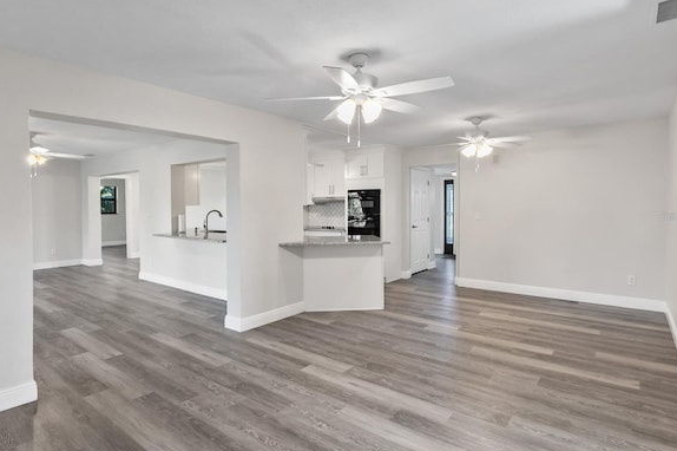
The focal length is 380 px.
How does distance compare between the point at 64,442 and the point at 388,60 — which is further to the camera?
the point at 388,60

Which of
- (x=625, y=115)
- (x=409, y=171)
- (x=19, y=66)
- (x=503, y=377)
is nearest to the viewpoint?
(x=19, y=66)

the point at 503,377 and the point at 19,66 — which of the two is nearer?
the point at 19,66

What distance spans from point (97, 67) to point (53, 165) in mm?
6905

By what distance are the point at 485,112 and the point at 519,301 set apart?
2.71 meters

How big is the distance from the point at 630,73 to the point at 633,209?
2.52 meters

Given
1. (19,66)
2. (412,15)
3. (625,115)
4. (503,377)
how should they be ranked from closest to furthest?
(412,15) → (19,66) → (503,377) → (625,115)

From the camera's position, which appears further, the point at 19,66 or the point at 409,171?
the point at 409,171

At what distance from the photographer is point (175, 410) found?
2.59 meters

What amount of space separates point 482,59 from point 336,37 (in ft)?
3.81

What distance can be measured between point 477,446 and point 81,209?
9237 millimetres

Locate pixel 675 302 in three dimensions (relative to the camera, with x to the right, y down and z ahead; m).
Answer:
(3.38, 0.77, 4.02)

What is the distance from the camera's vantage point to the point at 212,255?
5688mm

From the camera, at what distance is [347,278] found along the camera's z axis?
507 cm

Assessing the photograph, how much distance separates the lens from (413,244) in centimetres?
766

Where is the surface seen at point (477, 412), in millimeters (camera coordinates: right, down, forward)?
(912, 1234, 2609)

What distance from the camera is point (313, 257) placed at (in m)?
5.01

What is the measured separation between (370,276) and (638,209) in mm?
3512

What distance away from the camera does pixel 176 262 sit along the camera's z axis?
6.23 m

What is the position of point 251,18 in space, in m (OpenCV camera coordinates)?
(-0.50, -1.19, 2.16)

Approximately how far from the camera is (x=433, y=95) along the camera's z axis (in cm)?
372

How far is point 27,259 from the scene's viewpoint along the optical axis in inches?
104

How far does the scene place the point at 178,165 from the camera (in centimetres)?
624
